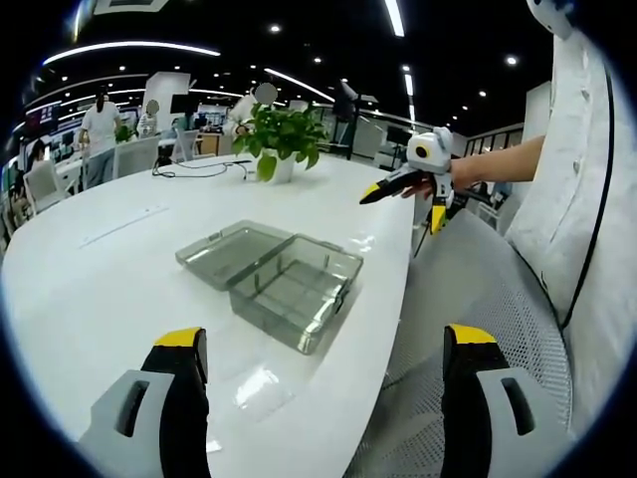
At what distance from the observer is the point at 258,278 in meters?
0.268

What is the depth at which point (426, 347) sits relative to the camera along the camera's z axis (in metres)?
0.209

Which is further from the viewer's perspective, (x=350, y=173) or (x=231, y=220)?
(x=350, y=173)

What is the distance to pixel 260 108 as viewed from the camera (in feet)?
2.137

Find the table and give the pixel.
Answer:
(110, 300)

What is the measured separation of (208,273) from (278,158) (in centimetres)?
55.0

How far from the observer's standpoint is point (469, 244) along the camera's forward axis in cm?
27.1

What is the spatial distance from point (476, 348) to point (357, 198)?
719 millimetres

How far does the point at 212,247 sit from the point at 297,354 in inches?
8.26

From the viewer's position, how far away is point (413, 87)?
355.1 cm

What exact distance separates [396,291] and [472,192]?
2.924 metres

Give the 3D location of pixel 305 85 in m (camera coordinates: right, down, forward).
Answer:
(-0.465, -3.969, 4.405)

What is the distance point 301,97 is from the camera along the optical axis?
4759mm

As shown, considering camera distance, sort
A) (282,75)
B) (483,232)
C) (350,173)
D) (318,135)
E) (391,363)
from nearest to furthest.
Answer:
(391,363) → (483,232) → (318,135) → (350,173) → (282,75)

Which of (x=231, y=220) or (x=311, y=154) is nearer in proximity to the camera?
(x=231, y=220)

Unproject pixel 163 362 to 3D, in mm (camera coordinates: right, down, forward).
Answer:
(-65, 52, 56)

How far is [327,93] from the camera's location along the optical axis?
4.632 metres

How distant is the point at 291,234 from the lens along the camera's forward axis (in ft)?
1.149
